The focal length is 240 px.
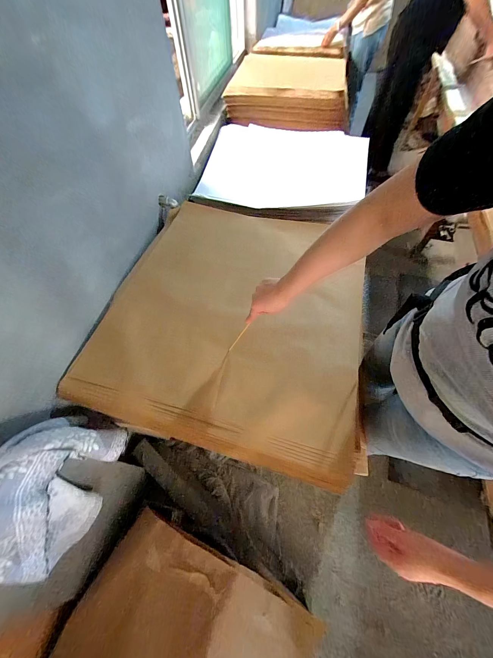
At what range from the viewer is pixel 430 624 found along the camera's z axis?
0.848 meters

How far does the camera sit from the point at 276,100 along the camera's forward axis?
1294 mm

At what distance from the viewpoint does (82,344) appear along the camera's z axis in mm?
639

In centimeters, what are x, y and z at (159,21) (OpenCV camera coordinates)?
(-26.9, -94.7, 74.4)

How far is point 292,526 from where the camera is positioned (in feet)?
3.213

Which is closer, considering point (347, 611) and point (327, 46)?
point (347, 611)

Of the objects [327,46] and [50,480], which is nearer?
[50,480]

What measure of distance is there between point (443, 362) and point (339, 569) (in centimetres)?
106.7

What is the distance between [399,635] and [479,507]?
0.529 m

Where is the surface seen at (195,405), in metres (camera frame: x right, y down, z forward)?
(-0.120, 0.181, 0.570)

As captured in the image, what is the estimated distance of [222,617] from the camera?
0.674 meters

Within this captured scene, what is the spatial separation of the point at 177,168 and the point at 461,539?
1.833 meters

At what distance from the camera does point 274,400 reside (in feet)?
1.918

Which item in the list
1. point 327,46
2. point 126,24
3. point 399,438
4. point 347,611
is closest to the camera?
point 399,438

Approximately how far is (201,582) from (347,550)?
1.981 ft

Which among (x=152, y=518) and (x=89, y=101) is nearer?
(x=89, y=101)

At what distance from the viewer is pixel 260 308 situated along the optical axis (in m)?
0.522

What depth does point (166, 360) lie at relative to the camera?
0.637 metres

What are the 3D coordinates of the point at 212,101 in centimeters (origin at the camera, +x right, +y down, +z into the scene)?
(-18.8, -127.3, 135.1)

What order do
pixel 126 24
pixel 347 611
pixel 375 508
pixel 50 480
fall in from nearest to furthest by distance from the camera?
pixel 50 480, pixel 126 24, pixel 347 611, pixel 375 508

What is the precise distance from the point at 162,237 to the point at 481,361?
86.3 cm

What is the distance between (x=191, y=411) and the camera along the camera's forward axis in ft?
1.850

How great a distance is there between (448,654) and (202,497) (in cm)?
96.6
